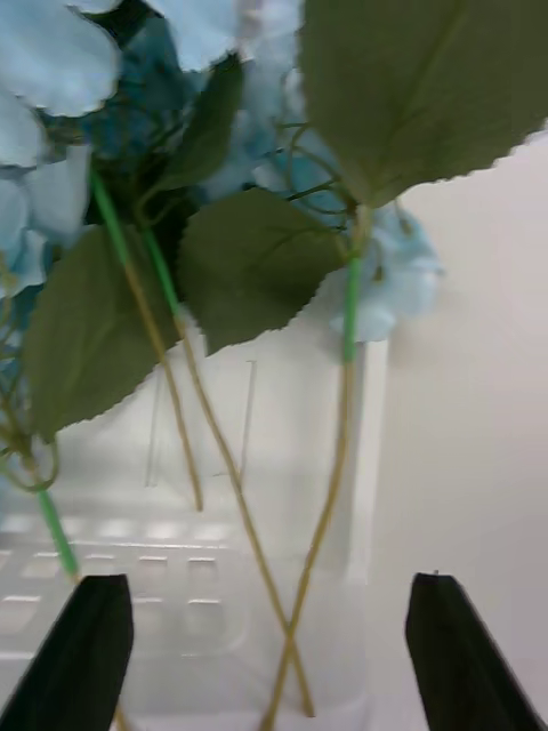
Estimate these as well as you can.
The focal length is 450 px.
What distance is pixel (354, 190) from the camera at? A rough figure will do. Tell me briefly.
That's 0.18 m.
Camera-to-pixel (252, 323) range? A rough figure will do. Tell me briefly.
It's about 0.25 m away.
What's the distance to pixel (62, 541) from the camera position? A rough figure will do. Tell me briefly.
It's about 0.22 m away.
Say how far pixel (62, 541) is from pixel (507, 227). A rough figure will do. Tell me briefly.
I get 0.33 m.
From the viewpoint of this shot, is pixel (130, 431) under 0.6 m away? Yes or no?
Yes
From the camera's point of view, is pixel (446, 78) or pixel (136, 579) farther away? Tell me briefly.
pixel (136, 579)
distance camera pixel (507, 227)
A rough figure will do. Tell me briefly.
It's 0.30 m away.
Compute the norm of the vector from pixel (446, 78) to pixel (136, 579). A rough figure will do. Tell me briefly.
That's roughly 0.24 m.
